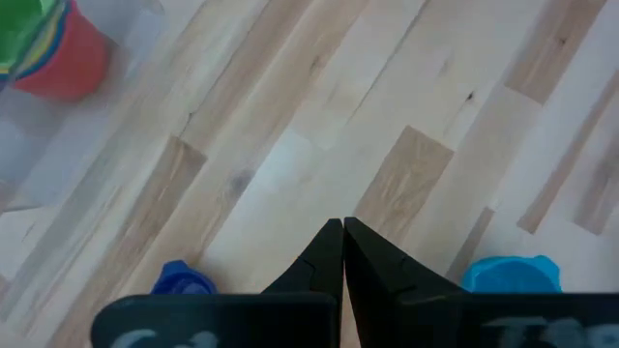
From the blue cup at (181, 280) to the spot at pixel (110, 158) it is 13 cm.
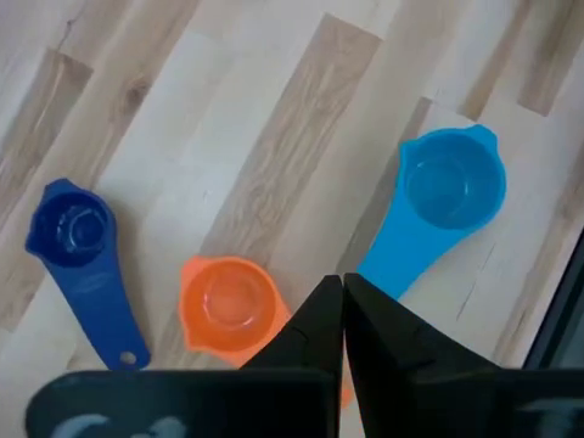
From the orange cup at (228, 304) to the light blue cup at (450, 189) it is 17 cm.
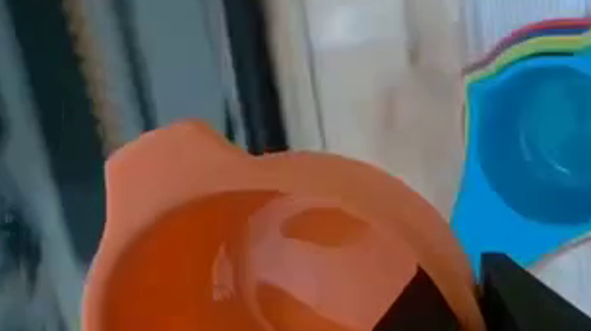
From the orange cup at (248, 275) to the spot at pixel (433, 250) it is 5 cm.
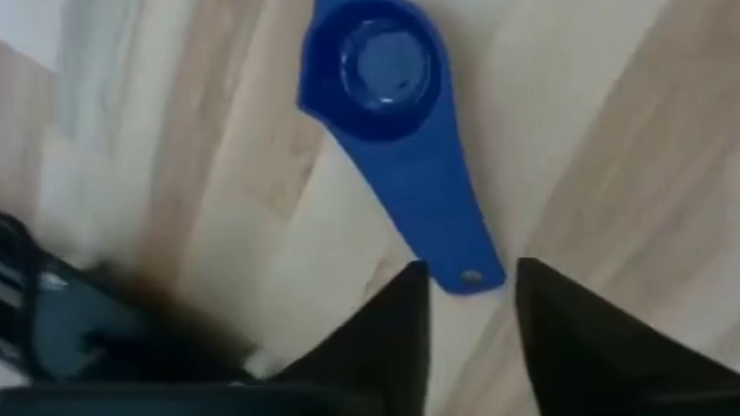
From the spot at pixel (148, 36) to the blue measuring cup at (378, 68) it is 11 cm.
